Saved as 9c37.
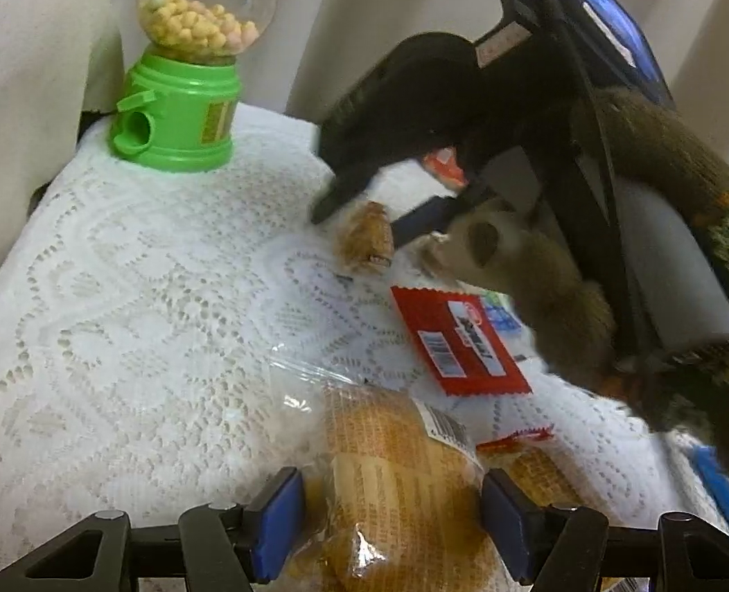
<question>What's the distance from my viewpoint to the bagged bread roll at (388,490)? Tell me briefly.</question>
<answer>Close to 5 inches.</answer>
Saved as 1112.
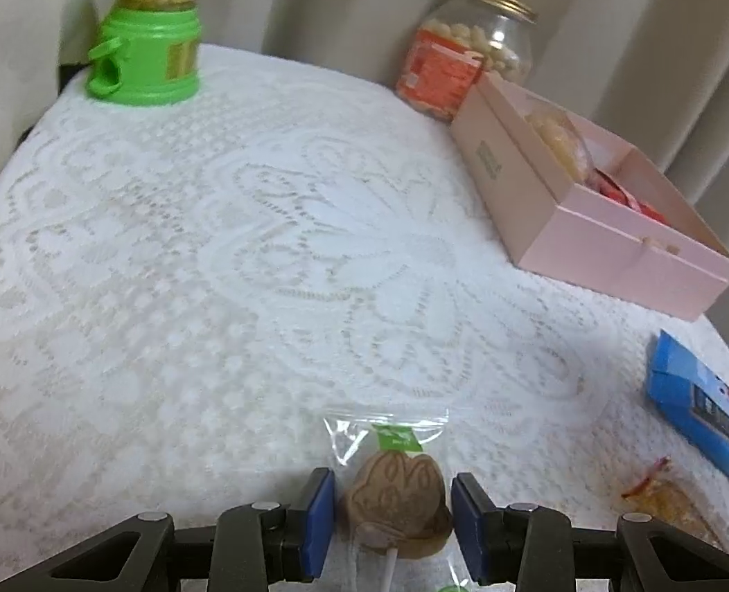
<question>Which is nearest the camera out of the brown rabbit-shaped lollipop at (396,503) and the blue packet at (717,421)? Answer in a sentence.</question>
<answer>The brown rabbit-shaped lollipop is in front.</answer>
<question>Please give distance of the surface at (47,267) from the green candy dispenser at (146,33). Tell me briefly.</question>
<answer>Just about 7 inches.</answer>
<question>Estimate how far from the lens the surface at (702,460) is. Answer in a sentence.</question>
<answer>The depth is 10 inches.</answer>
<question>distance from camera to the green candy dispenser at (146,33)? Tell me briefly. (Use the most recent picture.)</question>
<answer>Looks like 11 inches.</answer>
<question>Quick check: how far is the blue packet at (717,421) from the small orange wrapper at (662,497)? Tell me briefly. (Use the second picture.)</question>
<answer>Approximately 3 inches.</answer>
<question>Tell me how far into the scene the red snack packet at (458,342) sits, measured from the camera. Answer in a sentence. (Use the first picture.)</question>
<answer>I'd estimate 11 inches.</answer>
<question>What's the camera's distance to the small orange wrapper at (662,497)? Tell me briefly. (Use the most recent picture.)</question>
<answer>8 inches from the camera.</answer>
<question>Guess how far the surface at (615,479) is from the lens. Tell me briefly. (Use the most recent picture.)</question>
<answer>8 inches.</answer>
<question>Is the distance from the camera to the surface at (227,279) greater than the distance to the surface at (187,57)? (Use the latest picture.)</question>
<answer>No.</answer>
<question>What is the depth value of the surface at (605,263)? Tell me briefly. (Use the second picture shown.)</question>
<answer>Around 13 inches.</answer>
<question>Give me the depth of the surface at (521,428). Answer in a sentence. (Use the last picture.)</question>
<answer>Its depth is about 9 inches.</answer>
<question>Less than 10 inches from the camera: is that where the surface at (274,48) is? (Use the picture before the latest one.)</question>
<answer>No.</answer>
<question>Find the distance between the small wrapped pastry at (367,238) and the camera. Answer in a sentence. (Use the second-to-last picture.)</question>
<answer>The small wrapped pastry at (367,238) sits about 11 inches away.</answer>
